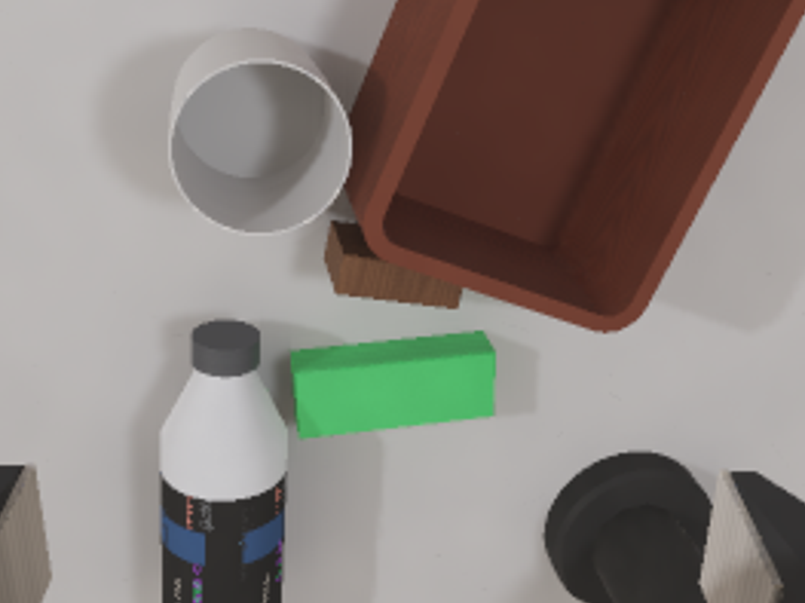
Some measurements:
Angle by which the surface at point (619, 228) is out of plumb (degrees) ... 0
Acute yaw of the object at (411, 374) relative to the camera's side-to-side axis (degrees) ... 1
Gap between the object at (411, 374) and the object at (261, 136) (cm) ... 8.7
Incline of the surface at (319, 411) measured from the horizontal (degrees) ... 0
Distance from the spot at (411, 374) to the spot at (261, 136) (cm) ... 13.0
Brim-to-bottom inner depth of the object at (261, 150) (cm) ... 6.4
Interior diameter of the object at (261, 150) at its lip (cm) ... 6.6
